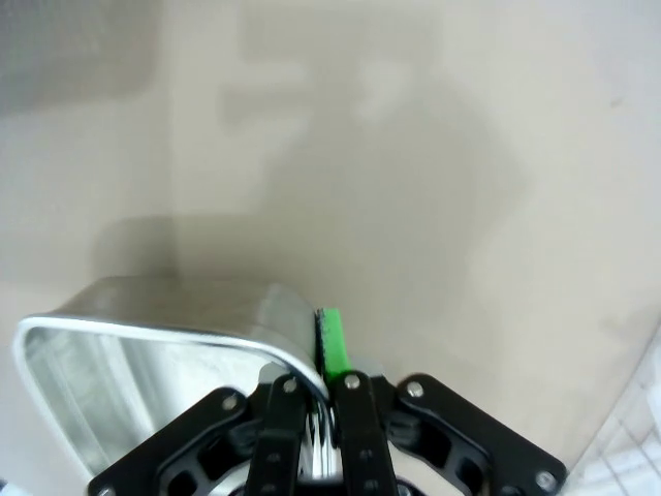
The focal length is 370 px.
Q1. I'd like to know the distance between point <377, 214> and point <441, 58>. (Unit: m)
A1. Taking depth into account, point <377, 214> and point <441, 58> are 0.068 m apart.

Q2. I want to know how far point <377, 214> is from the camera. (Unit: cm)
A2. In this image, the depth of point <377, 214> is roughly 15.3 cm.

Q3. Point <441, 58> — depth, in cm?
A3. The camera is separated from point <441, 58> by 12.7 cm.

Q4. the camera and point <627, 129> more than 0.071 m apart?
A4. Yes

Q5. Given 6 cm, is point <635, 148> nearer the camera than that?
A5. No

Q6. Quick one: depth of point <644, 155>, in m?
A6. The distance between the lens and point <644, 155> is 0.141 m.

